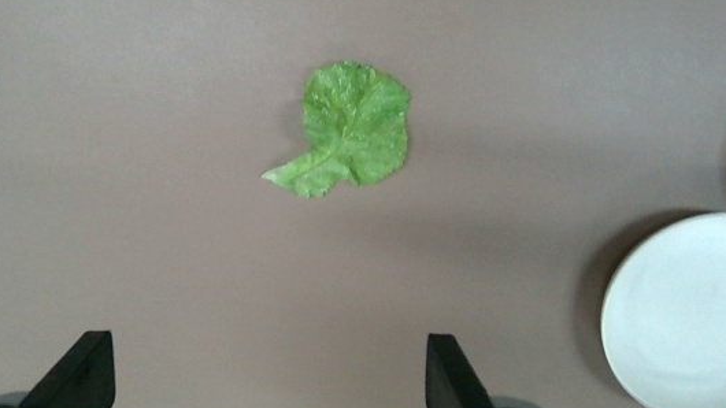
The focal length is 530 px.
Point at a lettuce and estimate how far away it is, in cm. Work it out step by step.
Position in the image: (348, 129)
Endpoints: (320, 196), (379, 71)
Size in the image = √((379 - 320)² + (196 - 71)²) = 138 px
Actual size ≈ 14.4 cm
Distance from the camera = focal length · actual size / size in the image = 530 · 14.4 / 138 = 55.3 cm
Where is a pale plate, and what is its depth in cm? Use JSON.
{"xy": [680, 319], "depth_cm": 55.9}
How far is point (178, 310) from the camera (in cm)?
59.9
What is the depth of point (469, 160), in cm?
55.6
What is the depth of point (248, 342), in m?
0.601
